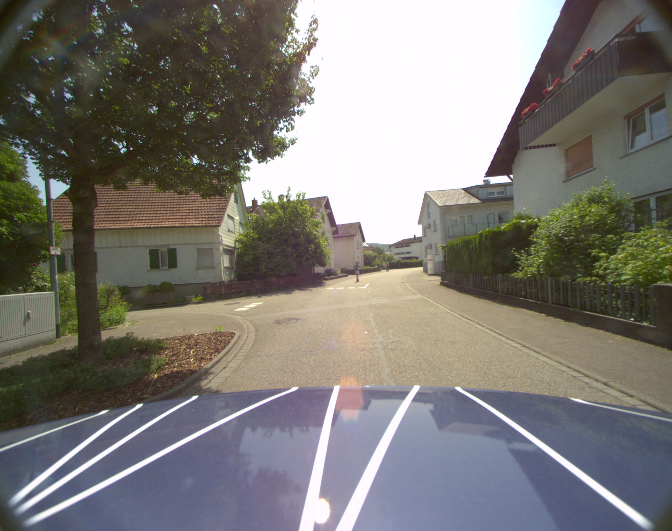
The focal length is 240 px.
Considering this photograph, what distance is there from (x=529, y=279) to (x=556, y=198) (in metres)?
6.90

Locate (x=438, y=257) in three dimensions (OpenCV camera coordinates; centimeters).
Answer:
(1146, -117, 2669)

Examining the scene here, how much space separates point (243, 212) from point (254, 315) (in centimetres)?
1617

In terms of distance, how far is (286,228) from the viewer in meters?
19.3

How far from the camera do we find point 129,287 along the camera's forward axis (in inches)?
602

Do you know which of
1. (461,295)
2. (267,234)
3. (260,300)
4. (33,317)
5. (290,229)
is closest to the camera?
(33,317)

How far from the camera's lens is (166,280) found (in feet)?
51.2

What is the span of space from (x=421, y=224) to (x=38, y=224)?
34.1 m

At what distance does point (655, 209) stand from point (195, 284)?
21.1m

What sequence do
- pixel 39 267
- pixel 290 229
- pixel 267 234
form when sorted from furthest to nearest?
pixel 290 229, pixel 267 234, pixel 39 267

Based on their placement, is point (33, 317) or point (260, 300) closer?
point (33, 317)

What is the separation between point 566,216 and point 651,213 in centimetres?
303

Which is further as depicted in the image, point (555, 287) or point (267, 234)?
point (267, 234)

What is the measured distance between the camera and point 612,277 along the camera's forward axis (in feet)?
14.8

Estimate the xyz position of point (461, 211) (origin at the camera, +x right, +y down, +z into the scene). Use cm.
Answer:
(1322, -604, 2519)

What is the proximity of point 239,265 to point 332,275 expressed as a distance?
36.0ft

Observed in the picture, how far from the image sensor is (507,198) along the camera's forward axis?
953 inches

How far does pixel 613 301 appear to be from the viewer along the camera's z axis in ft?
14.3

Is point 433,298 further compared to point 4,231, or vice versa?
point 433,298

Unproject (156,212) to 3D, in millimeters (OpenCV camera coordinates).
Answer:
(-12392, -3765, 16139)

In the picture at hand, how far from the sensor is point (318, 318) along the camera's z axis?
25.1 ft

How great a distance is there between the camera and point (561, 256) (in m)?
5.85

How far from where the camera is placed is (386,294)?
42.6 ft
